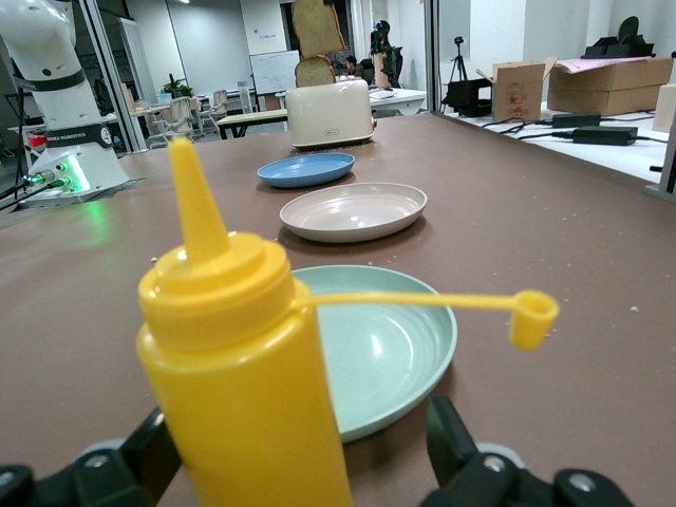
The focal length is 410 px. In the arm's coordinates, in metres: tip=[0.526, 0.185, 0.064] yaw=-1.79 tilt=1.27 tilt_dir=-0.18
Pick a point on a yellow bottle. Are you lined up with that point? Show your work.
Yellow bottle: at (230, 354)
Spot straight below the gripper: below the picture
Offset right in the picture ≈ -0.004 m
Offset up in the picture ≈ -0.054 m (as if seen from straight overhead; perspective puts the point's pixel above the landing spot)
Picture right, in the arm's axes = (cos(yaw), sin(yaw)) = (cos(-1.79), sin(-1.79)) = (-0.217, -0.976)
Picture up, in the arm's axes = (-sin(yaw), cos(yaw)) = (0.976, -0.217)
Move = offset right × picture right + offset up × picture up = -0.004 × (-0.217, -0.976) + (-0.054) × (0.976, -0.217) = (-0.052, 0.016) m
New position = tip + move = (0.526, 0.185) + (-0.052, 0.016) = (0.474, 0.201) m
Length of the move = √((-0.052)² + 0.016²) = 0.054 m
Lined up (within 0.02 m)? 0.054 ≥ 0.02, so no
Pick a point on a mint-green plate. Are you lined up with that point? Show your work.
Mint-green plate: at (388, 353)
Spot straight below the gripper: below the picture
Offset right in the picture ≈ 0.038 m
Offset up in the picture ≈ 0.111 m
Picture right, in the arm's axes = (cos(yaw), sin(yaw)) = (cos(-1.79), sin(-1.79)) = (-0.217, -0.976)
Picture up, in the arm's axes = (-sin(yaw), cos(yaw)) = (0.976, -0.217)
Move = offset right × picture right + offset up × picture up = 0.038 × (-0.217, -0.976) + 0.111 × (0.976, -0.217) = (0.100, -0.061) m
New position = tip + move = (0.526, 0.185) + (0.100, -0.061) = (0.626, 0.124) m
Length of the move = √(0.100² + (-0.061)²) = 0.117 m
Lined up (within 0.02 m)? 0.117 ≥ 0.02, so no
